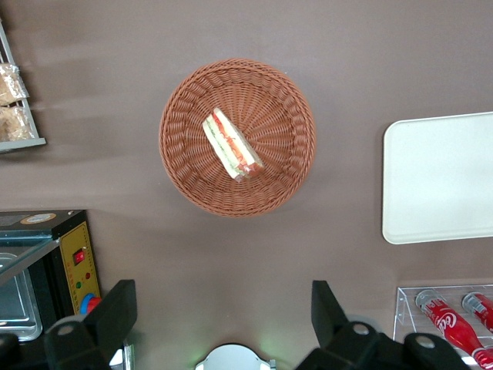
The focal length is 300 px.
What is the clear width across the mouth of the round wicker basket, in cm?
27.5 cm.
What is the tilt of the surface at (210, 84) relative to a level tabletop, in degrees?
56 deg.
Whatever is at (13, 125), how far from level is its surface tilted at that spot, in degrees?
17 deg.
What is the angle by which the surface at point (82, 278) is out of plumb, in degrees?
1 deg.
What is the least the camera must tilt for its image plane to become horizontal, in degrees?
14 deg.
